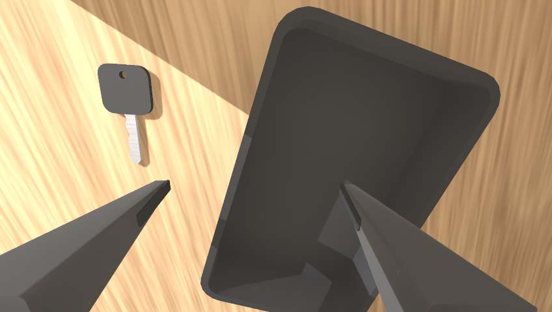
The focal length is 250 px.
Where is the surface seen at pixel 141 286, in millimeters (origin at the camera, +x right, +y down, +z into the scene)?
(-106, 103, 199)

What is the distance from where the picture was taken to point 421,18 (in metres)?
0.133

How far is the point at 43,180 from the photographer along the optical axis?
16.5cm

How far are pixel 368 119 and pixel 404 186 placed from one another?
0.047 metres

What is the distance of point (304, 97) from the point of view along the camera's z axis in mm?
144

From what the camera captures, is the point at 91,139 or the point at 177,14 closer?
the point at 177,14

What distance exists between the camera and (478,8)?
13.1 cm

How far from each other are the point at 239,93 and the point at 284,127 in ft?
0.108

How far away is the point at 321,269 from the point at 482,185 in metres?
0.124

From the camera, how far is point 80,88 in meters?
0.144

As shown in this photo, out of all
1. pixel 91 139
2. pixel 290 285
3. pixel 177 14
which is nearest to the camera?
pixel 177 14

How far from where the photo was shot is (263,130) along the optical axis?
151mm

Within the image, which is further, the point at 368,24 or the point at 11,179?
the point at 11,179

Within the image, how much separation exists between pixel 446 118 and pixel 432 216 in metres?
0.077

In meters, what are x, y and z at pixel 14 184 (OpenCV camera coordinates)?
(-0.171, 0.019, 0.166)

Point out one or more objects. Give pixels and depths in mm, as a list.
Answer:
- tray [327,139]: 153 mm
- key [127,98]: 143 mm

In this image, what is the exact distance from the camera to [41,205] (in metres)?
0.172

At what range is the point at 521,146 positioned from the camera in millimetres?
159
